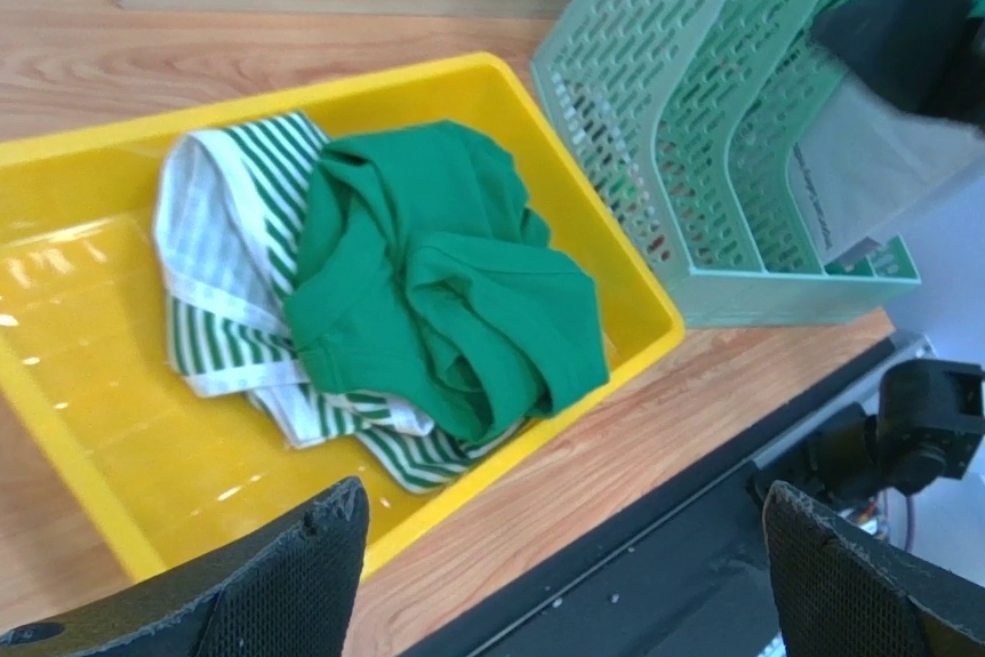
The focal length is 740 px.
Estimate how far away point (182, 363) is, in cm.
36.3
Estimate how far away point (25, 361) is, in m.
0.345
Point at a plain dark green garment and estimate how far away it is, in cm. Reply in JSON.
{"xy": [438, 306], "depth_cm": 38.9}
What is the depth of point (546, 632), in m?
0.450
